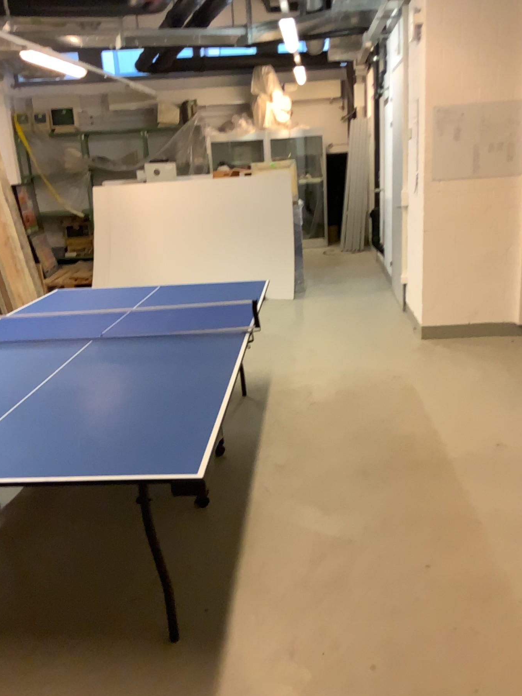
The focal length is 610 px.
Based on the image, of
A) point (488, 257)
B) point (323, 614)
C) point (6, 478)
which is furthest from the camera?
point (488, 257)

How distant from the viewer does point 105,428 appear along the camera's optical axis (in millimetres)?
1913

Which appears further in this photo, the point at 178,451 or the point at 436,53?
the point at 436,53

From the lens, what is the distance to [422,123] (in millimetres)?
4757

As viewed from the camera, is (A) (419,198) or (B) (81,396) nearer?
(B) (81,396)

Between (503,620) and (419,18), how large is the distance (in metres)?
4.28

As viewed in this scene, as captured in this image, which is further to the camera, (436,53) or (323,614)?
(436,53)

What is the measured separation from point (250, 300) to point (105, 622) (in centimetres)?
159

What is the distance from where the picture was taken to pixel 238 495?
2.93m

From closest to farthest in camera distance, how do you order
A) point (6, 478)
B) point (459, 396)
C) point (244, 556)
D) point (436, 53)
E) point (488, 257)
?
1. point (6, 478)
2. point (244, 556)
3. point (459, 396)
4. point (436, 53)
5. point (488, 257)

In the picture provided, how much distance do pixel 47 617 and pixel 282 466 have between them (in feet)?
4.44

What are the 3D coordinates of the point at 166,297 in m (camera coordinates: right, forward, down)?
(-0.49, 3.17, -0.26)

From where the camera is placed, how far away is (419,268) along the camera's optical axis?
4.94 m

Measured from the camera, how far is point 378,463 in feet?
10.3

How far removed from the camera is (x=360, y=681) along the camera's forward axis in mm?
1869

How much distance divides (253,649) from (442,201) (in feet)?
12.5

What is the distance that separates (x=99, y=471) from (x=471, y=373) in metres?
3.21

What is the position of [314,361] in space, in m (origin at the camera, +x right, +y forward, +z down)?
(0.41, 4.69, 0.10)

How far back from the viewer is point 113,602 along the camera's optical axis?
2271 millimetres

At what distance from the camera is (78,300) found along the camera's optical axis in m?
3.45

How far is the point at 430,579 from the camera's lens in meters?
2.29

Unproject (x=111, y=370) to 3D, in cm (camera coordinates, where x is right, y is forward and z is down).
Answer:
(-60, 246, 9)

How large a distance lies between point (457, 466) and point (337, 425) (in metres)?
0.77
